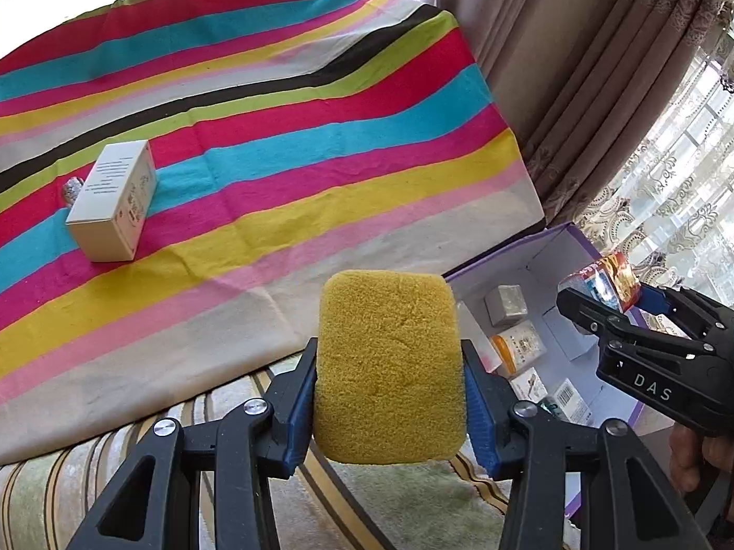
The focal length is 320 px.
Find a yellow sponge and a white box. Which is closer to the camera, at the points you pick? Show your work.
Yellow sponge: at (389, 368), depth ≈ 9.8 cm
White box: at (129, 163), depth ≈ 18.9 cm
Depths: 9.8 < 18.9
Closer to the camera: yellow sponge
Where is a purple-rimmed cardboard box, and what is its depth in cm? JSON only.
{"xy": [561, 257], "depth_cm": 41.3}
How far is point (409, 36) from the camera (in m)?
0.400
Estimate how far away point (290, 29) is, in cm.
46.6
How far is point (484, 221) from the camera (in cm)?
33.8
